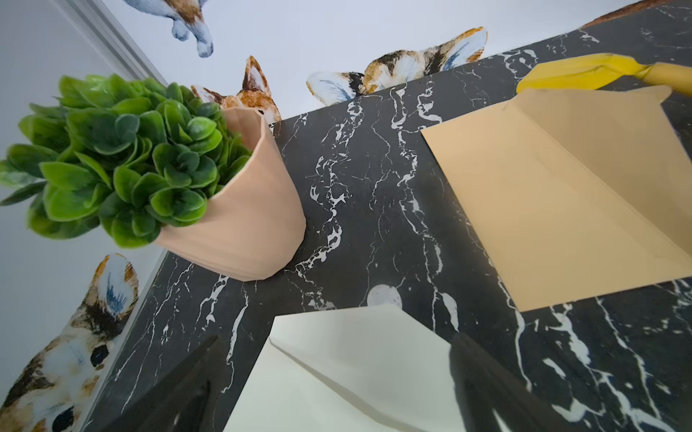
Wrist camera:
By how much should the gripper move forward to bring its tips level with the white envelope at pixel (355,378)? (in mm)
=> 44 millimetres
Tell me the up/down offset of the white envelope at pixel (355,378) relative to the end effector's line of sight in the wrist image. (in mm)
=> down by 95 millimetres
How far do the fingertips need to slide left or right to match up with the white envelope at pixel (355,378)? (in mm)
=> right by 12 millimetres
